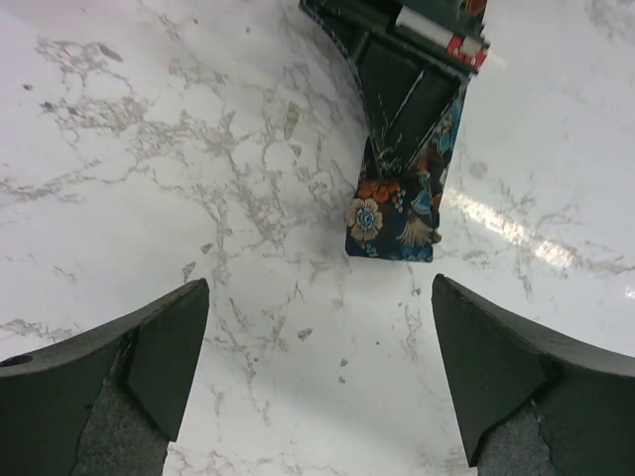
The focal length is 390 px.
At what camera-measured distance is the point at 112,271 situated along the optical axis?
27.0 cm

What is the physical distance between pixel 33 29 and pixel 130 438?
1.021ft

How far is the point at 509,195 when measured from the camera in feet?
0.89

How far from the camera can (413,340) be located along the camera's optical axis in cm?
27.1

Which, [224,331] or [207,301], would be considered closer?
[207,301]

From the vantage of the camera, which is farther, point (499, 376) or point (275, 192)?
point (275, 192)

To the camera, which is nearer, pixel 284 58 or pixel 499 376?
pixel 499 376

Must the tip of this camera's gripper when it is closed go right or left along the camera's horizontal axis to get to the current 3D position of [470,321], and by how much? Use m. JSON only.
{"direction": "right", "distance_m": 0.044}

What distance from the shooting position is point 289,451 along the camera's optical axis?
10.62 inches

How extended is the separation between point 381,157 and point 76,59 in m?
0.23

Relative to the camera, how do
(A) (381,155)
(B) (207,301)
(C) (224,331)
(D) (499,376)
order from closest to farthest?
(D) (499,376) < (B) (207,301) < (A) (381,155) < (C) (224,331)

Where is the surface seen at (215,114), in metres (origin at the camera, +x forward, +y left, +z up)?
(0.272, 0.075, 0.088)

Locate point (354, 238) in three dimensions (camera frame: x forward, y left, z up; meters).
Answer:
(0.222, -0.018, 0.001)

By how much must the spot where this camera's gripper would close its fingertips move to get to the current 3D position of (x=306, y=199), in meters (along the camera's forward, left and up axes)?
(0.122, 0.010, 0.046)

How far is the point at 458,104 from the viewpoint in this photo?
0.26 m

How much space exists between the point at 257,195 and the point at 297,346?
108 millimetres

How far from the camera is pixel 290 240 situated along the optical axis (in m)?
0.27

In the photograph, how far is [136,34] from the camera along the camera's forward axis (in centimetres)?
27.2

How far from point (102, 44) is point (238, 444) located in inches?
11.72

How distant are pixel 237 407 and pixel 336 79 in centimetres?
23.9

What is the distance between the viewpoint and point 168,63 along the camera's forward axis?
0.27 m

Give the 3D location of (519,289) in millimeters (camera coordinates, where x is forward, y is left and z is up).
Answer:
(271, -138, -35)

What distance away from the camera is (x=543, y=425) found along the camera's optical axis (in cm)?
7.4

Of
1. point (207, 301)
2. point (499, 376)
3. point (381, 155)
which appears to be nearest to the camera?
point (499, 376)

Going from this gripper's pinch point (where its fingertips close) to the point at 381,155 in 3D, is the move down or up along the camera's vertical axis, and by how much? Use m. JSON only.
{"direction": "up", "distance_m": 0.071}

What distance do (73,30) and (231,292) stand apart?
216 millimetres

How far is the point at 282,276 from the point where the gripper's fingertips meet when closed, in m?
0.12
